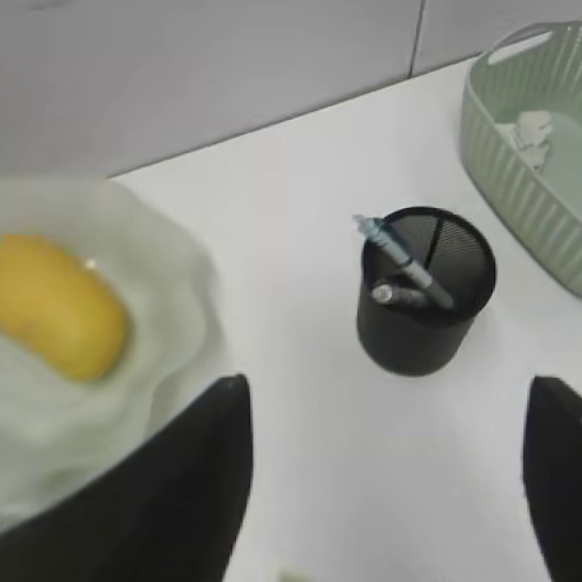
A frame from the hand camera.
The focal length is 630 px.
**Question:** Along the line the hand is pointing, how far ahead of the fingertips does the pen holder at pixel [410, 340] lie?
[1] 0.052 m
[2] 0.234 m
[3] 0.025 m
[4] 0.111 m
**Answer:** [2] 0.234 m

**Question:** In which lateral direction, left or right, does the pen holder at pixel [410, 340] sit relative to the gripper?
[1] right
[2] left
**Answer:** [1] right

